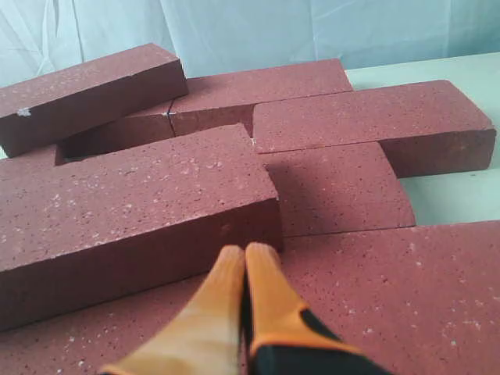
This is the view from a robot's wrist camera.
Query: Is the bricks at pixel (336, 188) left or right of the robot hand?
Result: Right.
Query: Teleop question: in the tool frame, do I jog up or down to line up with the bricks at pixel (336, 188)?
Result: Down.
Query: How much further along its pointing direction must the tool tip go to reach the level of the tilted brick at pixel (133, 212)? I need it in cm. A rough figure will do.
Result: 14 cm.
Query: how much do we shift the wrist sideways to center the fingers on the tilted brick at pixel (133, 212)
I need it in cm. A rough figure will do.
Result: 8 cm left.
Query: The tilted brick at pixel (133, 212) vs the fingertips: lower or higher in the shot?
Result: Higher.
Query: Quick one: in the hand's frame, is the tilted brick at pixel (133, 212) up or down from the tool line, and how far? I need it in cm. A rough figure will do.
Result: 5 cm down.
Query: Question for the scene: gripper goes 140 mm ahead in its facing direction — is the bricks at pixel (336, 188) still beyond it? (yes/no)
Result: Yes.
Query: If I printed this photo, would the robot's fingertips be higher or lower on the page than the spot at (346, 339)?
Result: Higher.
